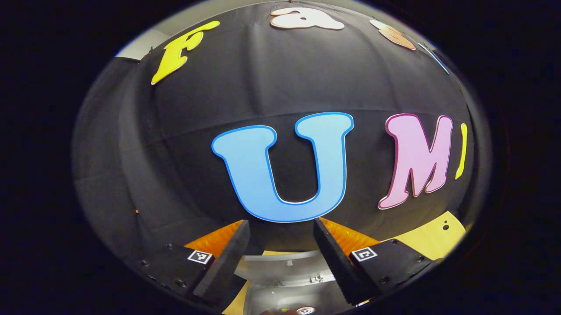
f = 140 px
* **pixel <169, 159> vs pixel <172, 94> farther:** pixel <169, 159>
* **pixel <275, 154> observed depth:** 314 millimetres
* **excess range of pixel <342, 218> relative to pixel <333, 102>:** 98 millimetres
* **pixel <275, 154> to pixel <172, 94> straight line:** 392 millimetres
